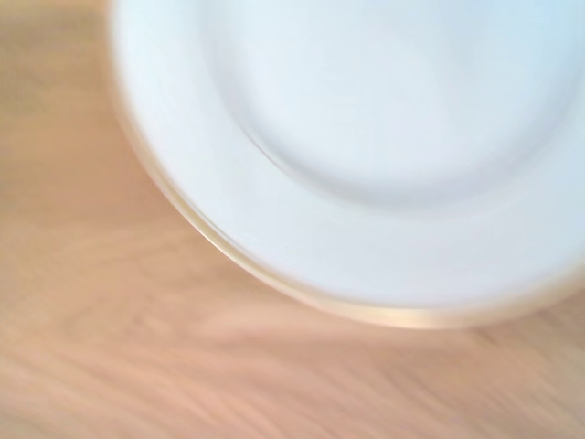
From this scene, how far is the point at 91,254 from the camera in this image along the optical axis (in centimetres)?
25.0

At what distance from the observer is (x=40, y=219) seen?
0.25 metres

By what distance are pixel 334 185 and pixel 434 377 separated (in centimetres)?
9.1

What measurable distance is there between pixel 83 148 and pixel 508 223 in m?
0.19

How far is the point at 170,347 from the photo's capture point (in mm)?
241

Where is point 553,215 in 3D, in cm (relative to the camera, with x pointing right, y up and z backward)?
(10.4, 0.3, -22.6)

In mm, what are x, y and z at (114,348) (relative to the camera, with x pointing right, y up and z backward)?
(-82, -55, -242)

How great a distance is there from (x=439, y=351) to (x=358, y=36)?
143mm

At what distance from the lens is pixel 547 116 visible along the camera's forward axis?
23.8 cm

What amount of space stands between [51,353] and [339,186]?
0.15 m

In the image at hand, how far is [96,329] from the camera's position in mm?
243

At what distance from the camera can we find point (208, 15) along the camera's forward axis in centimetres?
24.8

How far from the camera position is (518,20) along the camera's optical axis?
0.801 feet

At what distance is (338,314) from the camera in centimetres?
23.5

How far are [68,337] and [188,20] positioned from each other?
0.494 ft

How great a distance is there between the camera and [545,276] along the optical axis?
0.23 m

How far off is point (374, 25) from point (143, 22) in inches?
4.07

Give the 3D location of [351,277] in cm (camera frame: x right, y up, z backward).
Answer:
(2.2, -2.3, -23.0)
